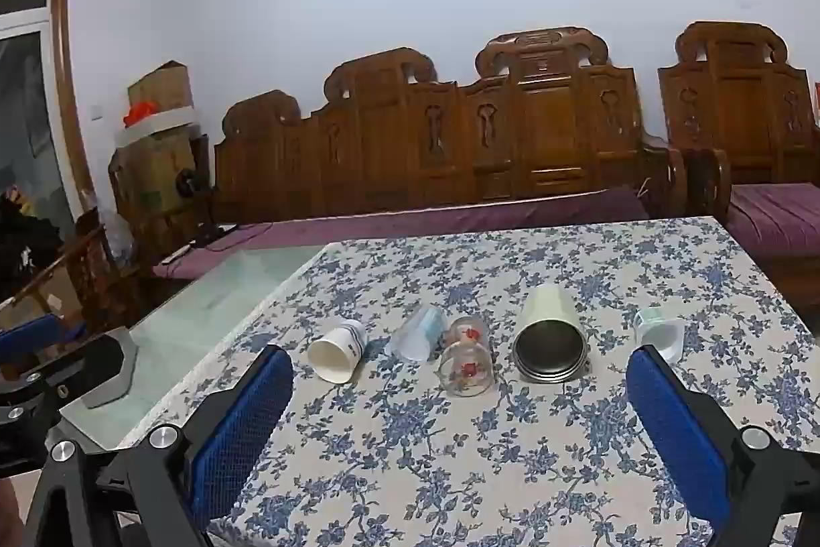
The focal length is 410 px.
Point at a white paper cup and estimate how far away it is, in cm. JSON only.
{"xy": [333, 356], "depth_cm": 53.0}
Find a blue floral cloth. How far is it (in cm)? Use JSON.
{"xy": [522, 508], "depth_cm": 31.9}
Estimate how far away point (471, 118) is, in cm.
160.4
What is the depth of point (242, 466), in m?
0.076
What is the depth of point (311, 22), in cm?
167.6
